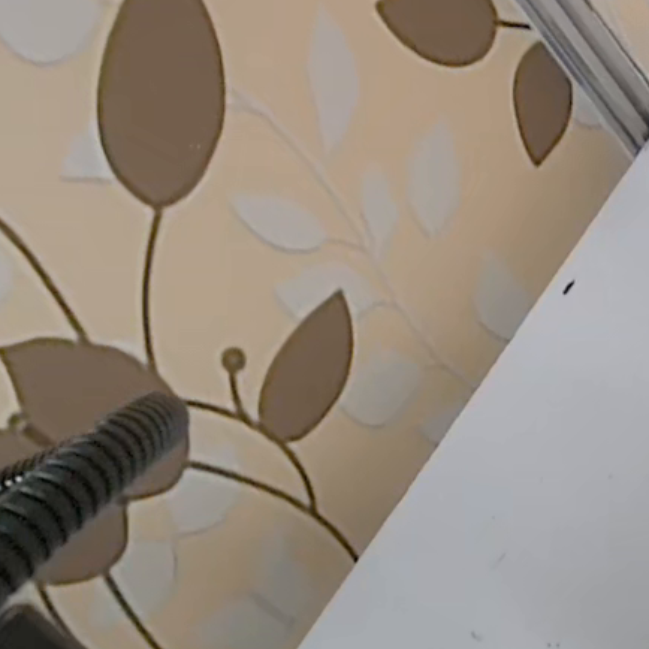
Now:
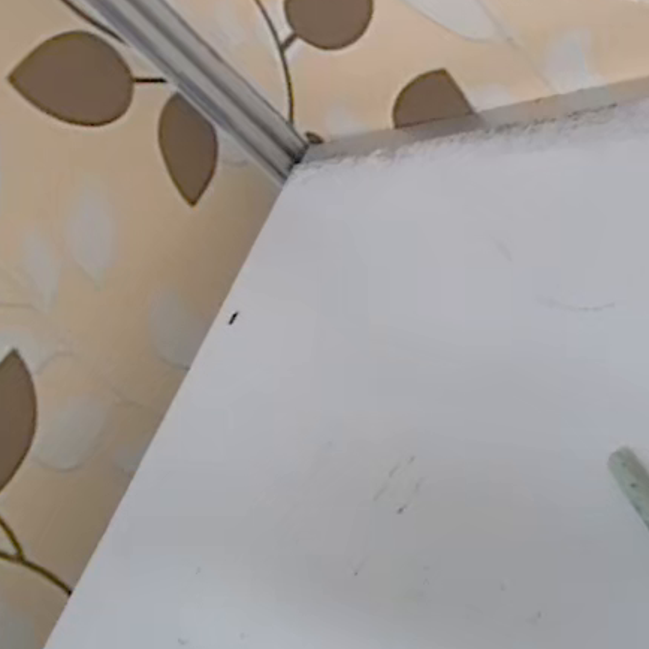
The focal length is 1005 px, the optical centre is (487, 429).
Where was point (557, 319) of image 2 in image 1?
out of view
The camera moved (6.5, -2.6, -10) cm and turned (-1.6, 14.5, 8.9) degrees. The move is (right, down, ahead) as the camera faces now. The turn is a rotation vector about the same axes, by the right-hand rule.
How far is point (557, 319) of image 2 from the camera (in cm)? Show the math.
Same point in image 1: out of view, so can't triangulate
Depth by eye ≈ 57.3 cm
